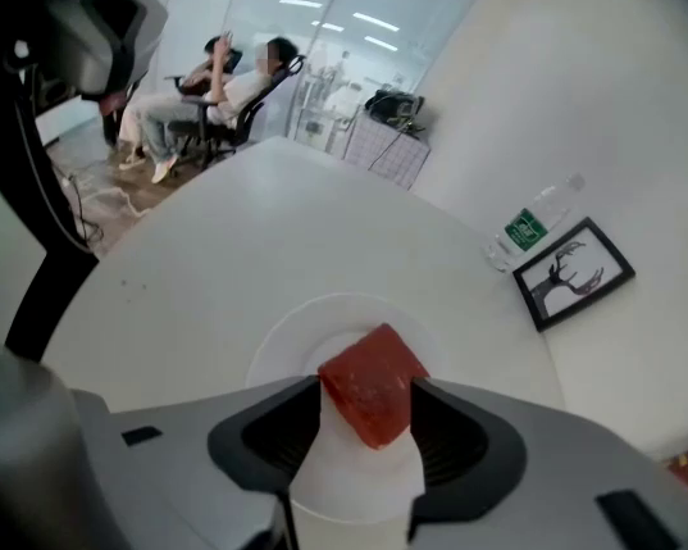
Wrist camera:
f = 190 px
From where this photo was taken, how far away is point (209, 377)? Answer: 3.9 inches.
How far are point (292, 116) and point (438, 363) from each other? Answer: 103.6 inches.
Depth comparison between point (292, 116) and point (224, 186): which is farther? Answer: Point (292, 116).
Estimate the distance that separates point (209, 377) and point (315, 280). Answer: 4.2 inches.
